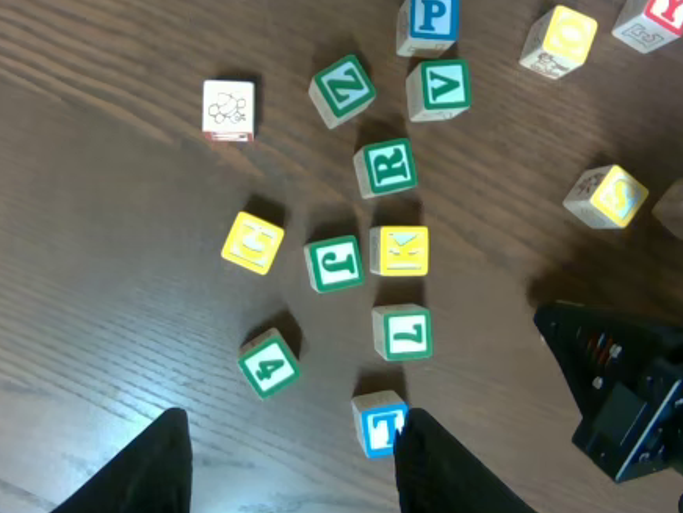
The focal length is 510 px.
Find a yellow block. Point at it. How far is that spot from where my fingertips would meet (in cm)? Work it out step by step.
Where the fingertips would meet: pixel (285, 438), depth ≈ 9.5 cm
Yellow block: pixel (249, 247), depth ≈ 30.6 cm
Forward = object depth - fingertip depth = 30.6 - 9.5 = 21.1 cm
Right of the fingertips ≈ -2.3 cm
Down from the fingertips ≈ -4.0 cm
Total distance = √(forward² + right² + down²) = √(21.1² + (-2.3)² + (-4.0)²) = 21.6 cm
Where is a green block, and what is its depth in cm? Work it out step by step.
Location: (334, 259)
Opposite edges: (309, 269), (361, 259)
Apparent span = √((361 - 309)² + (269 - 259)²) = 53 px
Physical span ≈ 3.2 cm
Depth = focal length · physical span / apparent span = 510 · 3.2 / 53 = 30.8 cm
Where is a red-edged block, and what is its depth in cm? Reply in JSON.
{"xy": [657, 13], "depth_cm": 31.9}
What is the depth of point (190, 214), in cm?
33.3
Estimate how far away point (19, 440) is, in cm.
33.0
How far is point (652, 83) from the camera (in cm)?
35.2
